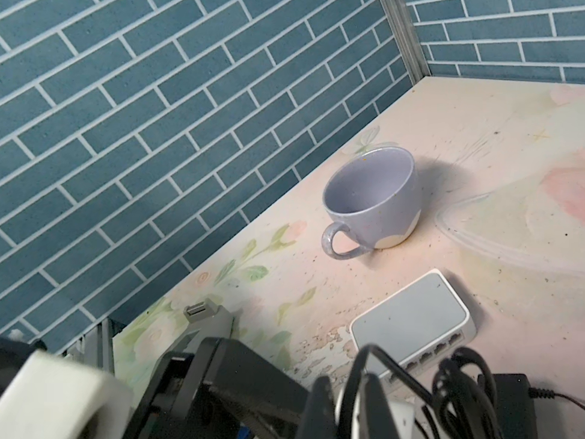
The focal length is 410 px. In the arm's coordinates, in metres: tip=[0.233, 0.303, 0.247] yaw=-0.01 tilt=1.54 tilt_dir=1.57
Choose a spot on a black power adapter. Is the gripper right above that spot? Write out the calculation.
Black power adapter: pixel (514, 417)
Spot straight below the gripper: below the image
Error right in the image ≈ 0.033 m
Error up in the image ≈ 0.104 m
Image right, in the arm's axes = (cos(yaw), sin(yaw)) = (cos(-0.01), sin(-0.01)) = (1.000, -0.010)
Image up, in the arm's axes = (-sin(yaw), cos(yaw)) = (0.010, 1.000)
Move = error right * image right + error up * image up = 0.033 * (1.000, -0.010) + 0.104 * (0.010, 1.000) = (0.034, 0.104) m
Goal = tip + move = (0.233, 0.303) + (0.034, 0.104) = (0.267, 0.407) m
Length of the move = sqrt(0.034^2 + 0.104^2) = 0.109 m
Lined up (within 0.02 m)? 0.109 >= 0.02, so no
